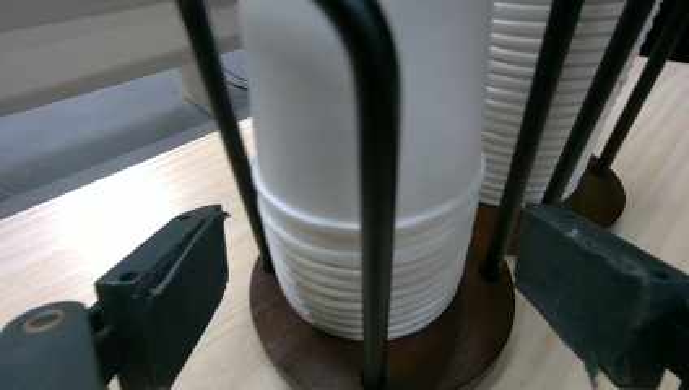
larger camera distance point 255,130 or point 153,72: point 153,72
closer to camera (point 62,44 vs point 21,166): point 62,44
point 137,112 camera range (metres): 1.81
